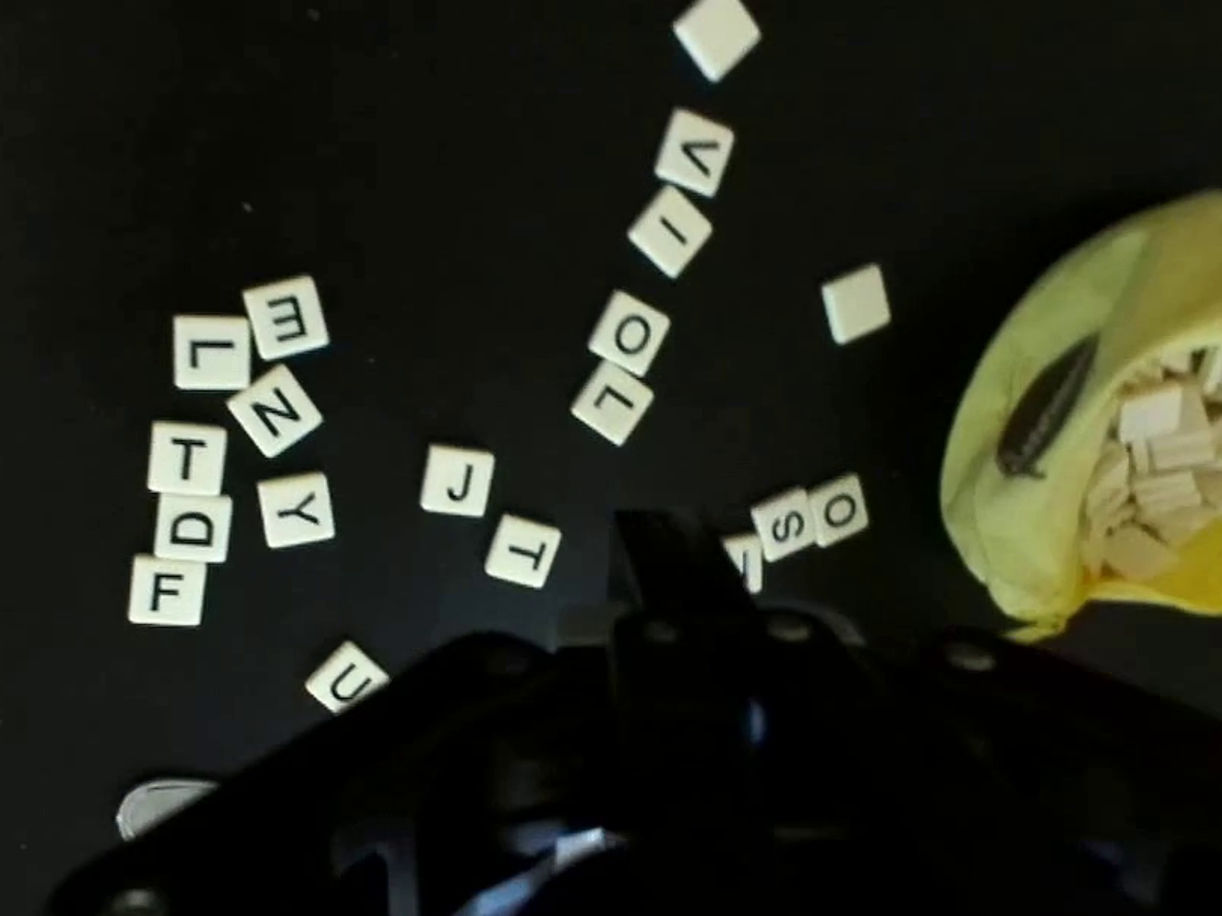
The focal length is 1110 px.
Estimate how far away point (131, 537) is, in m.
0.303
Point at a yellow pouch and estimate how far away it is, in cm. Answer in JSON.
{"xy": [1221, 267], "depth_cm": 31.8}
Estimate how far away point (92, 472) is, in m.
0.296
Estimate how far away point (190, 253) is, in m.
0.288
